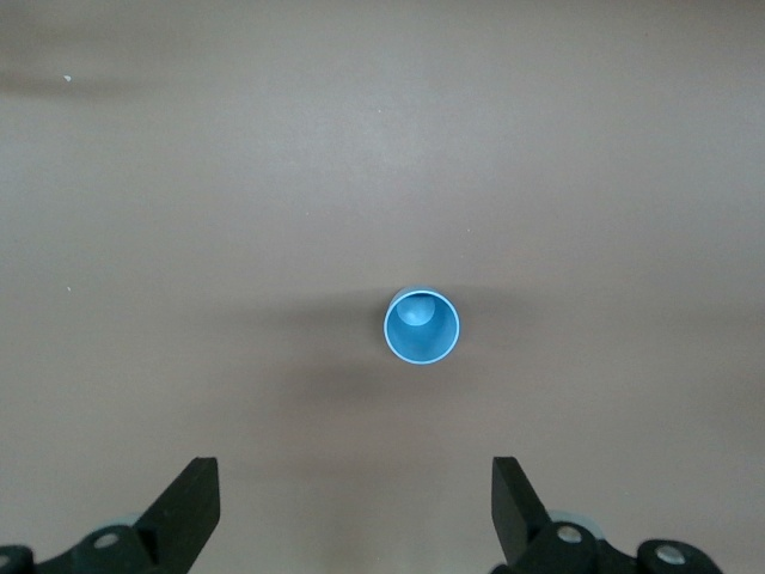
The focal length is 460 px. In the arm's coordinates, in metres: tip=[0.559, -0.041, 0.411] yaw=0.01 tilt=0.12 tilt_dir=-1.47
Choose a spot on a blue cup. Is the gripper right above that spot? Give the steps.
Blue cup: at (421, 325)
Where the gripper would land: (373, 274)
Offset right in the image ≈ 0.056 m
Offset up in the image ≈ -0.064 m
Image right, in the arm's axes = (cos(yaw), sin(yaw)) = (cos(0.01), sin(0.01)) = (1.000, 0.010)
Image up, in the arm's axes = (-sin(yaw), cos(yaw)) = (-0.010, 1.000)
Move = offset right × image right + offset up × image up = 0.056 × (1.000, 0.010) + (-0.064) × (-0.010, 1.000) = (0.057, -0.063) m
Target = tip + move = (0.559, -0.041) + (0.057, -0.063) = (0.616, -0.104) m
Distance to move = √(0.057² + (-0.063)²) = 0.085 m
Lined up (within 0.02 m)? 0.085 ≥ 0.02, so no
